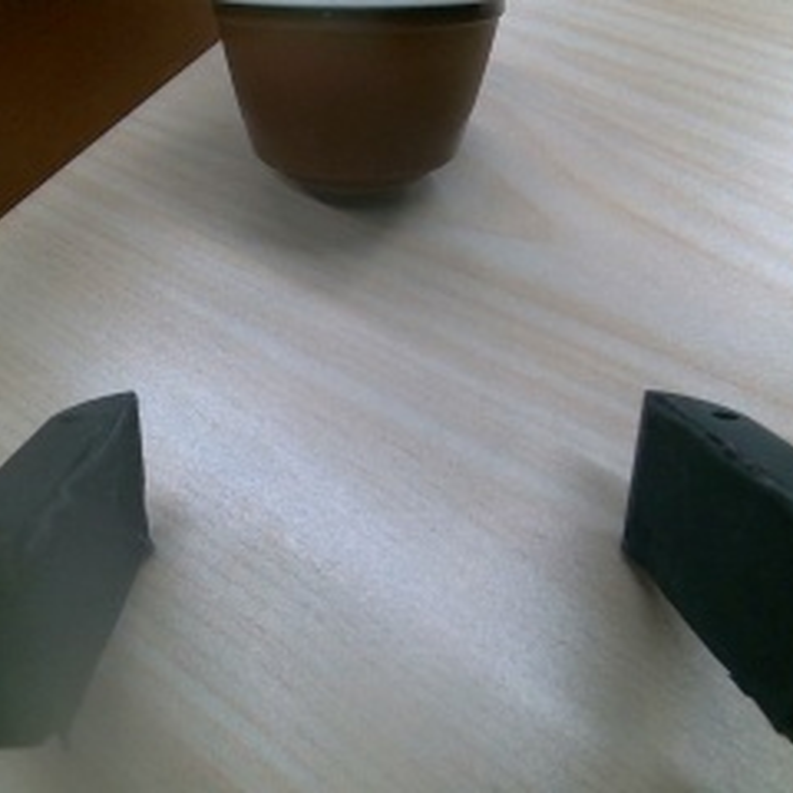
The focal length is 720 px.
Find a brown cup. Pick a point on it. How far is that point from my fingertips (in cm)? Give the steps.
Where the fingertips would meet: pixel (382, 437), depth: about 11.2 cm
Brown cup: pixel (355, 74), depth: about 10.3 cm
Ahead = object depth - fingertip depth = 10.3 - 11.2 = -0.9 cm
Right of the fingertips: about -0.5 cm
Down from the fingertips: about -5.3 cm
Straight-line distance = sqrt(ahead^2 + right^2 + down^2) = sqrt((-0.9)^2 + (-0.5)^2 + (-5.3)^2) = 5.4 cm
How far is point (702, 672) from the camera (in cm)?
9.7
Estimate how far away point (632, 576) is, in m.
0.103
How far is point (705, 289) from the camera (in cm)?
12.7
